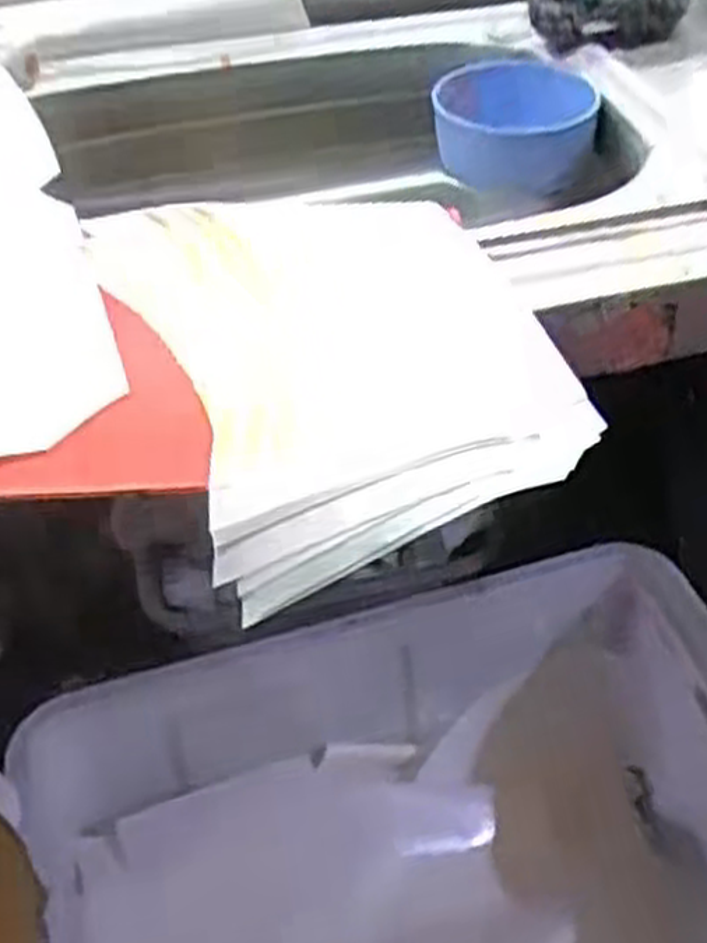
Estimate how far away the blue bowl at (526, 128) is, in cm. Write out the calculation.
Endpoints: (431, 106), (600, 106)
Real size ≈ 11.9 cm
Size in pixels = 600 - 431 = 169 px
Focal length ≈ 1120 px
Depth = focal length * real size / size in pixels = 1120 * 11.9 / 169 = 78.9 cm
